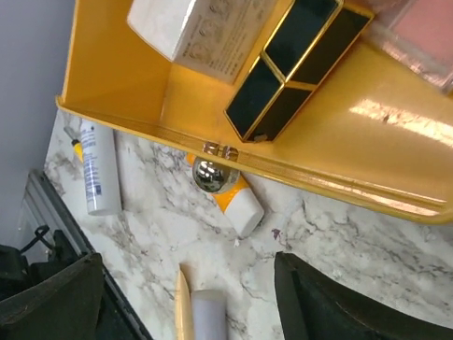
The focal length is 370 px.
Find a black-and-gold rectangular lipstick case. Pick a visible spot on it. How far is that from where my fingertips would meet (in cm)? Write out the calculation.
Where the fingertips would meet: at (190, 261), depth ≈ 14.9 cm
Black-and-gold rectangular lipstick case: at (325, 19), depth ≈ 14.2 cm
Ahead = object depth - fingertip depth = 14.2 - 14.9 = -0.7 cm
Right of the fingertips ≈ 5.3 cm
Down from the fingertips ≈ -9.6 cm
Distance = sqrt(ahead^2 + right^2 + down^2) = sqrt((-0.7)^2 + 5.3^2 + (-9.6)^2) = 11.0 cm
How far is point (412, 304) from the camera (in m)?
0.24
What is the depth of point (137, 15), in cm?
20.5
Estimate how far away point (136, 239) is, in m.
0.47
